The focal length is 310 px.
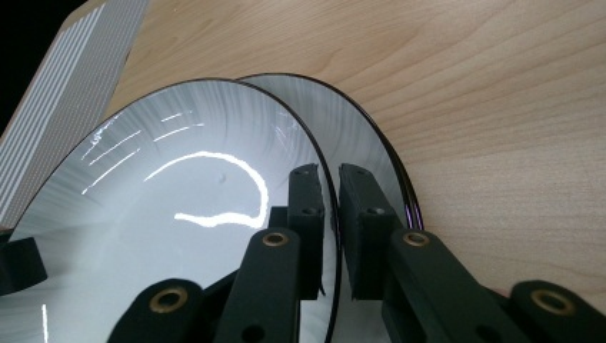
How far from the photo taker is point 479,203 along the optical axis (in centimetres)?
12.2

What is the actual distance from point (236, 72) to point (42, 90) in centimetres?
46.5

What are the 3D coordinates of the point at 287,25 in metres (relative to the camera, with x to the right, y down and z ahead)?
(-0.010, -0.108, 0.227)

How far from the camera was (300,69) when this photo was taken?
0.20m

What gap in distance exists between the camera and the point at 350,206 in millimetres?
80

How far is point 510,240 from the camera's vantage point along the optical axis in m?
0.11

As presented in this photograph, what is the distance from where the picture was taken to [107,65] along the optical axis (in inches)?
15.33

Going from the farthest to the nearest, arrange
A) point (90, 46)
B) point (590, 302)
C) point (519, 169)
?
point (90, 46) > point (519, 169) > point (590, 302)

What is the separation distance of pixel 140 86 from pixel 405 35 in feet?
0.87

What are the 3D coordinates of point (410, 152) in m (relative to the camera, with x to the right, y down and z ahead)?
(0.051, -0.009, 0.144)

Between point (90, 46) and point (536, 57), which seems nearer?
point (536, 57)

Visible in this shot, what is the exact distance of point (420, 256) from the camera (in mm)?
64

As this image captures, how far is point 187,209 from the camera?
0.554 feet

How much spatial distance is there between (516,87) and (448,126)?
0.101 ft

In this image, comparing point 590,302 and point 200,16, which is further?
point 200,16

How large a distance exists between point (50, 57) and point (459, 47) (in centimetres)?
68.3

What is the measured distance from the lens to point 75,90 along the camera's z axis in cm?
41.6

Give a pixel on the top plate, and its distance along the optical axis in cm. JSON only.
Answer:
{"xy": [177, 236], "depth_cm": 16.7}
